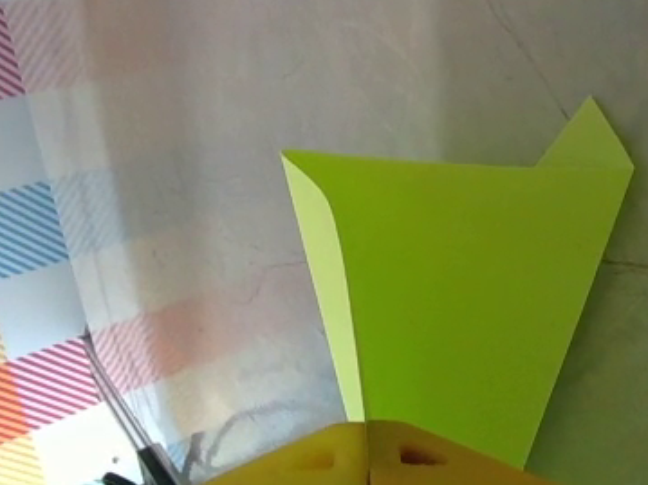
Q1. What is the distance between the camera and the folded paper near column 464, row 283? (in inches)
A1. 4.3 inches.

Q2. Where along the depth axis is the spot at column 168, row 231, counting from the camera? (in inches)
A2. 13.6 inches.

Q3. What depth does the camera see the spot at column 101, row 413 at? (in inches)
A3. 32.1 inches.

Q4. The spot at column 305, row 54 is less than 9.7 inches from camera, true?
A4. Yep.

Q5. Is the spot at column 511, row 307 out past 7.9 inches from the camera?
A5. Nope.

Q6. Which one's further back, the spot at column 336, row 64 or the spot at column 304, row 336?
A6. The spot at column 304, row 336.

